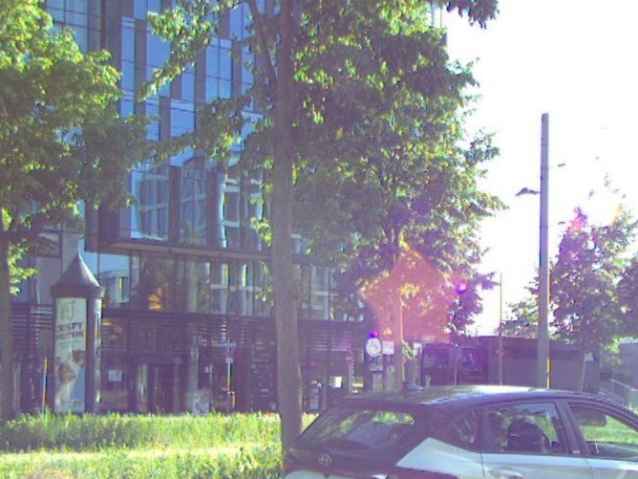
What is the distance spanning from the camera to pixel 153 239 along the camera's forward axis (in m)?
46.2

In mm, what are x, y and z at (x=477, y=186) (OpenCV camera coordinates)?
(3844, -1182, 23622)

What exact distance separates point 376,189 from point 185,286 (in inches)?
1061

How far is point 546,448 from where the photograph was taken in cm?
614

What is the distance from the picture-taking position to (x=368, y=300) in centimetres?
3681

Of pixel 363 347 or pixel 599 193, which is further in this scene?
pixel 363 347

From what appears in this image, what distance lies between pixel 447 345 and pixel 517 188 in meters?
14.9

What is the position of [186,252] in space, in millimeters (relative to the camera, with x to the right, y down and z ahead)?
(-6928, 699, 49263)

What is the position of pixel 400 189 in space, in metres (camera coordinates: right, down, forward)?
(1.95, -1.12, 23.18)

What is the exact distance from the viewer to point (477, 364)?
44468 millimetres

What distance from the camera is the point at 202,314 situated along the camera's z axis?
1912 inches

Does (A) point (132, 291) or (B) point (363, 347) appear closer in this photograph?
(B) point (363, 347)

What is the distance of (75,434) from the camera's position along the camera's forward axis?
57.3 ft

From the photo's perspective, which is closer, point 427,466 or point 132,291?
point 427,466

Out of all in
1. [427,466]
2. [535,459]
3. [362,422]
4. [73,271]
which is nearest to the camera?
[427,466]

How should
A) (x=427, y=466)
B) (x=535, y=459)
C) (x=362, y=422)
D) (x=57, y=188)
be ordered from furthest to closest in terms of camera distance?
(x=57, y=188), (x=362, y=422), (x=535, y=459), (x=427, y=466)

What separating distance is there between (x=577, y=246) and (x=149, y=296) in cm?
2213

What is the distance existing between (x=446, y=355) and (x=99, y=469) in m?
34.2

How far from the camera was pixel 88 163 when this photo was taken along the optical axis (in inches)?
764

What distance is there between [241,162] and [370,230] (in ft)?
47.9

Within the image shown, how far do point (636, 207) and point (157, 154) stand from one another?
39016 mm

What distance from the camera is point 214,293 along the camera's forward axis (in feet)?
181

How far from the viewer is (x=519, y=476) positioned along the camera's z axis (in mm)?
5891
